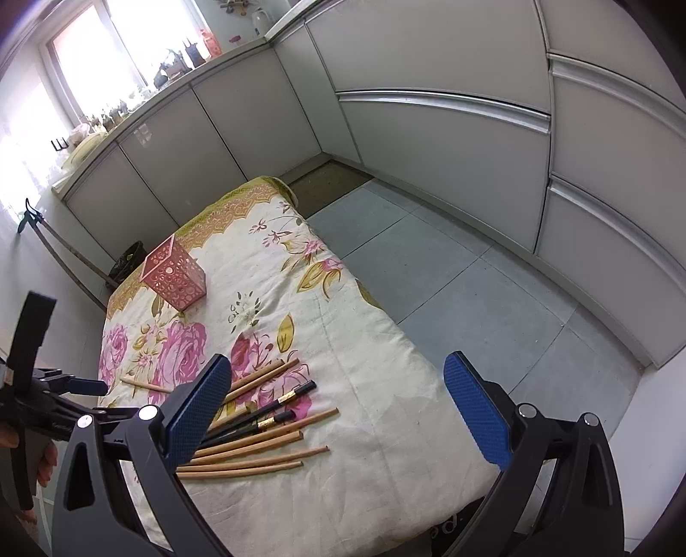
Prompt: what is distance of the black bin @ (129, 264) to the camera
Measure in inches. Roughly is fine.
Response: 32 in

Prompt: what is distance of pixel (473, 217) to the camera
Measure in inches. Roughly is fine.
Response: 24 in

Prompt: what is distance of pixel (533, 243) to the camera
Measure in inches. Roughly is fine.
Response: 18 in

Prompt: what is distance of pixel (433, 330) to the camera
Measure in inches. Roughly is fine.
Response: 22 in

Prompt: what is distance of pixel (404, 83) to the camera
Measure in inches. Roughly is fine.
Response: 19 in

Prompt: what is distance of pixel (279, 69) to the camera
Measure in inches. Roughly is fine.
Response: 35 in

